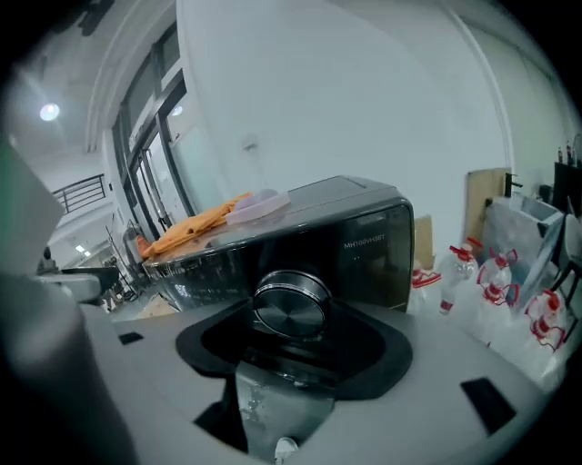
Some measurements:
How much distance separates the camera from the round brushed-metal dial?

9.6 centimetres

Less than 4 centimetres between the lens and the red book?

I can't tell, because I don't see any red book.

